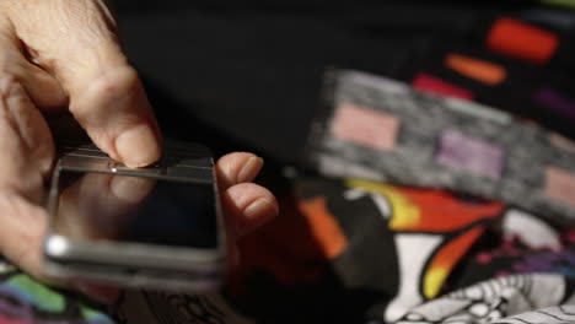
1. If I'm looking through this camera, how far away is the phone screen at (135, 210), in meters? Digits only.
0.283
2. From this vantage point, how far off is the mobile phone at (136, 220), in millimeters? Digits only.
277
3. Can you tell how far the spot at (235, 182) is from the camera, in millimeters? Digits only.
320
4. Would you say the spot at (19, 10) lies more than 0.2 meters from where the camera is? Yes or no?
Yes.
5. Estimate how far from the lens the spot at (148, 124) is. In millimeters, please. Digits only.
311
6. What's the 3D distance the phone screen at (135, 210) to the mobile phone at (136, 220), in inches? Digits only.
0.3
